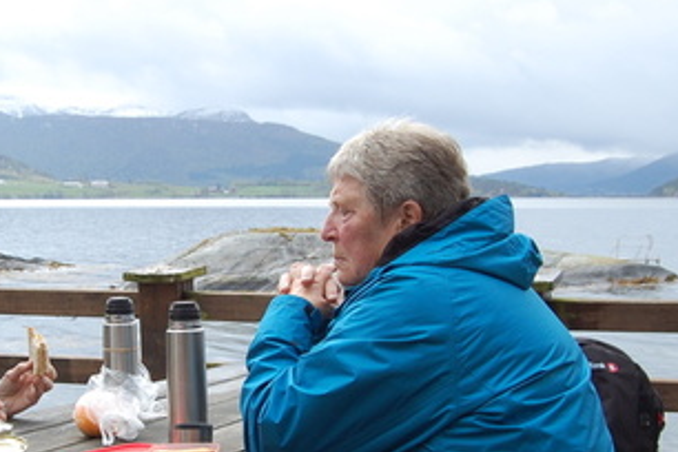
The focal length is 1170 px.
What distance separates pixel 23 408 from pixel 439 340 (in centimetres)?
143

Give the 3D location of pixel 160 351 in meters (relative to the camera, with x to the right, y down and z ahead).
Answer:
(-0.83, 0.59, 5.41)

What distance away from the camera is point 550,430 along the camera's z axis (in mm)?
2161

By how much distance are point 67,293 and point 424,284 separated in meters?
3.59

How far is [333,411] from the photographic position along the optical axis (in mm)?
2098

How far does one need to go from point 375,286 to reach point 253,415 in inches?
13.2

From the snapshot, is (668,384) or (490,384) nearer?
(490,384)

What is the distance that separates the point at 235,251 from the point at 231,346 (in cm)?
866

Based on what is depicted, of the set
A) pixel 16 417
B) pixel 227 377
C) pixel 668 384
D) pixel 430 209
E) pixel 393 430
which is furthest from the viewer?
pixel 668 384

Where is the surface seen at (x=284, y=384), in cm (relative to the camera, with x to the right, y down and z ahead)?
(-10, 29, 215)

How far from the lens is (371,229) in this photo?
2519mm

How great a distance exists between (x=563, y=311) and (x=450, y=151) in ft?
8.61

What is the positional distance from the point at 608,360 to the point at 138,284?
2.54m

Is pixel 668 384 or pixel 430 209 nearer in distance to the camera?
pixel 430 209

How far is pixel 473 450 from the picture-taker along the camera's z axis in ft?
6.96

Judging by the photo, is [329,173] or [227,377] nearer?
[329,173]

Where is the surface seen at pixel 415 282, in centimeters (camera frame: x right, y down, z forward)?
(14, 11, 218)

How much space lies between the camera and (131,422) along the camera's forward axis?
2.70 m

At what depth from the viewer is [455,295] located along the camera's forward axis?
7.14ft

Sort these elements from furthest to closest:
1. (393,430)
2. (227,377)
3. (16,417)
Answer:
(227,377) → (16,417) → (393,430)

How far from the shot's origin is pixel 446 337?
7.02 ft

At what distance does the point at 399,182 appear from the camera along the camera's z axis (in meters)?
2.50

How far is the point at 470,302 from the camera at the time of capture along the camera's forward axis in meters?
2.18
